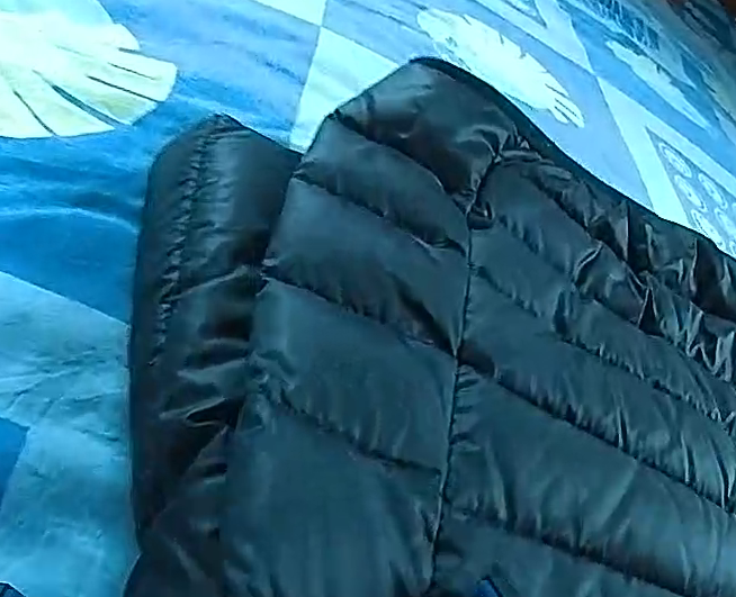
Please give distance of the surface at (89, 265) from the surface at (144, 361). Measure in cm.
5.1cm

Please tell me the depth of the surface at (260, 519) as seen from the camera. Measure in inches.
4.5in

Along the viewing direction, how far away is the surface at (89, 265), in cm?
18.0cm

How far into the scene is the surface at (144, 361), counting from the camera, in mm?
144mm

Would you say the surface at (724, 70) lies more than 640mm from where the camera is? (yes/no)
Yes

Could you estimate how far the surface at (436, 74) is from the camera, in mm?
230mm

